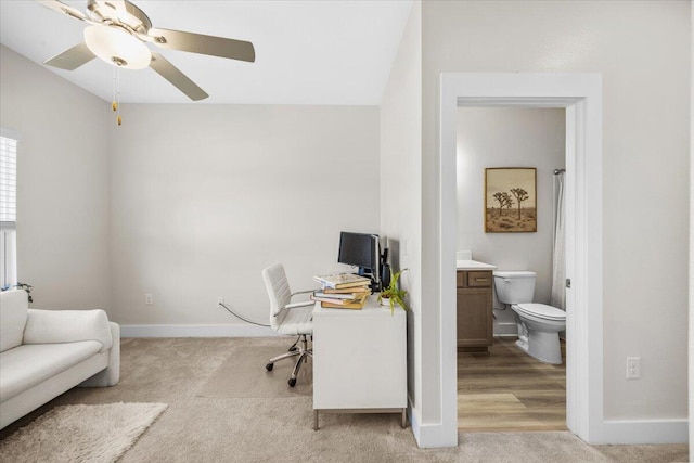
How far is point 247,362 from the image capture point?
3.07 m

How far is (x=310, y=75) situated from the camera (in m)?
3.03

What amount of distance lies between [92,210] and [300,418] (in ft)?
10.2

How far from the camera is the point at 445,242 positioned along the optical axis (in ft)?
6.12

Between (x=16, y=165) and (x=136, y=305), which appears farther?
(x=136, y=305)

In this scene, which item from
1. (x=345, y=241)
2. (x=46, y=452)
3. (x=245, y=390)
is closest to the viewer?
(x=46, y=452)

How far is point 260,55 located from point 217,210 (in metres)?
1.77

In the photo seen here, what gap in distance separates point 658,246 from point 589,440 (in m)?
1.19

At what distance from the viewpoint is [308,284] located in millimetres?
3797

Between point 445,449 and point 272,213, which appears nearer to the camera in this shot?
point 445,449

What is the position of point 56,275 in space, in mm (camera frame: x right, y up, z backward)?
(-2732, -419, -3125)

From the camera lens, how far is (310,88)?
3309 millimetres

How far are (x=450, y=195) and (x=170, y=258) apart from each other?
3.24 meters

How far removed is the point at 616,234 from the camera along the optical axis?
192 centimetres

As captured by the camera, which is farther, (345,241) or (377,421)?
(345,241)

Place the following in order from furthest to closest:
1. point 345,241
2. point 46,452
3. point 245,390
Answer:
1. point 345,241
2. point 245,390
3. point 46,452

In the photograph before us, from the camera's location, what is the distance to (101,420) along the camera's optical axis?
214 centimetres

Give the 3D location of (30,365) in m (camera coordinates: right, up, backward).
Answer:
(-1.99, -0.85, -2.09)

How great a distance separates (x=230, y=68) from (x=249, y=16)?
0.83 meters

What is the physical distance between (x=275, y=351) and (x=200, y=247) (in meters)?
1.46

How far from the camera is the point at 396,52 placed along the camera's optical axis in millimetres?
2613

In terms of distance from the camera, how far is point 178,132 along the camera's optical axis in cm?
373

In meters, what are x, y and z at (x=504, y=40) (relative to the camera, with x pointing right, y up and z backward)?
(0.90, 1.09, -1.89)
